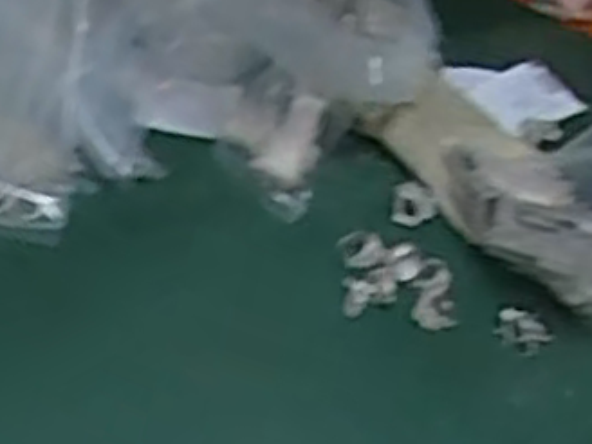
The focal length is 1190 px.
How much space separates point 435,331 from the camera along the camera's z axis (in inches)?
29.25

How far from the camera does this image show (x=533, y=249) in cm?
75.3

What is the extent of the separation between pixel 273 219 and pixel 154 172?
85 millimetres

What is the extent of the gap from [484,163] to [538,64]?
131 mm

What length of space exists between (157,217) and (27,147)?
0.321 ft

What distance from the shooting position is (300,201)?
789 mm

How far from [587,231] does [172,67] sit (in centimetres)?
29.0

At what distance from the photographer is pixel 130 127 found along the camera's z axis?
0.799m

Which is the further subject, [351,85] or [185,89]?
[185,89]

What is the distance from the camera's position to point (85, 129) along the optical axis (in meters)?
0.760

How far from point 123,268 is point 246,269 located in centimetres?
7.8

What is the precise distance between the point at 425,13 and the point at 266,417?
307 millimetres

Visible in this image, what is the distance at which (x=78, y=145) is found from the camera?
2.497ft

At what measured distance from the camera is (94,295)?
2.312 ft

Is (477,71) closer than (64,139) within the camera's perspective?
No

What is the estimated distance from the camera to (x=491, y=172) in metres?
0.793

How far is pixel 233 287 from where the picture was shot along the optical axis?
0.733m

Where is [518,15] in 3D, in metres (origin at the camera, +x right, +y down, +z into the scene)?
(0.165, -0.156, 0.926)

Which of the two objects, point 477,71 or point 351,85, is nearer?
point 351,85

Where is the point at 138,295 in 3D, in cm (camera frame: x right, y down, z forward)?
(-9.5, 4.4, 71.1)

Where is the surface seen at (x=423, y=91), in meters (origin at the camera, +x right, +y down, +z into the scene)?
(0.084, -0.088, 0.822)
